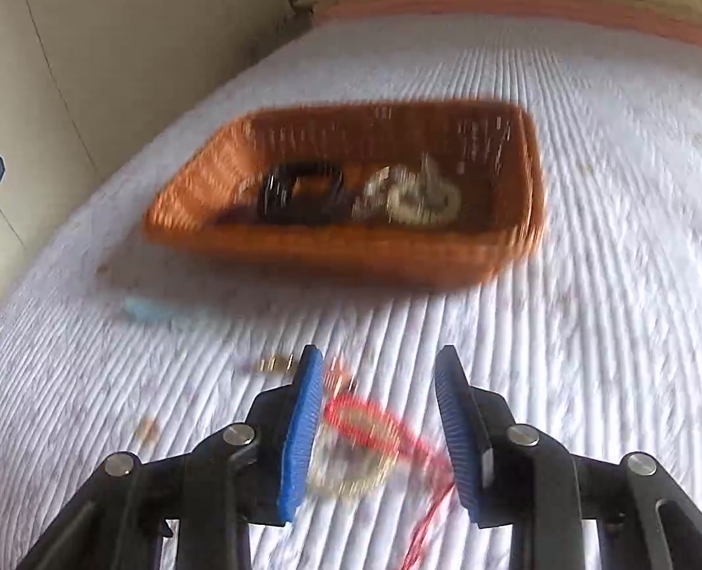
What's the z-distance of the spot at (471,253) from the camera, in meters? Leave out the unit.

0.193

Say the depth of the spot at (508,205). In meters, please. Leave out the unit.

0.238

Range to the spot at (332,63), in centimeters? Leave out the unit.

66.3

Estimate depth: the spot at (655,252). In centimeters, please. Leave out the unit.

24.1

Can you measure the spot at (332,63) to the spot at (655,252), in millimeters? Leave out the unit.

630

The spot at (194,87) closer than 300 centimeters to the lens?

Yes.

